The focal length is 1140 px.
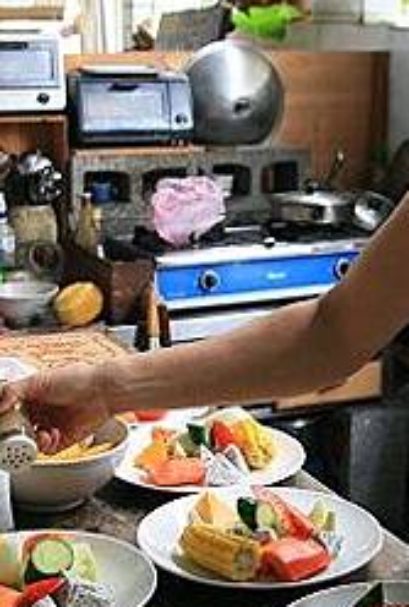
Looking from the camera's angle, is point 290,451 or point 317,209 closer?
point 290,451

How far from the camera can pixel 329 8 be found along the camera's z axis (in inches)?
141

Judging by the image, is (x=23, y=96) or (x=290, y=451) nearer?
(x=290, y=451)

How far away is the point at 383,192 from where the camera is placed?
11.0ft

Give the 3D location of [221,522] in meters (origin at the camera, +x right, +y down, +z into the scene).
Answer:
(0.02, 0.23, 1.20)

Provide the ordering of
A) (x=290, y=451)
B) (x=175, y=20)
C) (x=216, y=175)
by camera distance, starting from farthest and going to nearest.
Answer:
1. (x=175, y=20)
2. (x=216, y=175)
3. (x=290, y=451)

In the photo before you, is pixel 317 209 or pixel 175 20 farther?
pixel 175 20

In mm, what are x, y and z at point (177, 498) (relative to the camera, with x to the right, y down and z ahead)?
(-31, 228, 1349)

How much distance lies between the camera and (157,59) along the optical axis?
321cm

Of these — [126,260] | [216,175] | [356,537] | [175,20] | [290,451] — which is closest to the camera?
[356,537]

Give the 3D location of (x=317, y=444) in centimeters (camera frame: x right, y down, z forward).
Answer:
(30, 37, 304)

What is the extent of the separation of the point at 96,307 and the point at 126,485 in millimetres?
1223

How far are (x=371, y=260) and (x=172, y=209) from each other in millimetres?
1610

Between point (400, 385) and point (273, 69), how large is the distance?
3.11 feet

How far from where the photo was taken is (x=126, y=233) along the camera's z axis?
294 cm

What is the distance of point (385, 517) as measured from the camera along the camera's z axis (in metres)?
3.10

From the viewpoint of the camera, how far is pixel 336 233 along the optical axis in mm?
3040

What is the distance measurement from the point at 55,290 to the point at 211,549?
163 centimetres

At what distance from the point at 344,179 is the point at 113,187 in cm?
83

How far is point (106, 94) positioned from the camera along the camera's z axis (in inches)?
116

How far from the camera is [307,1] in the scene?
11.9 feet

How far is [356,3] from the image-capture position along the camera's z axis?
3509mm

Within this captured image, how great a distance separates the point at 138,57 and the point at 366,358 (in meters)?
2.06
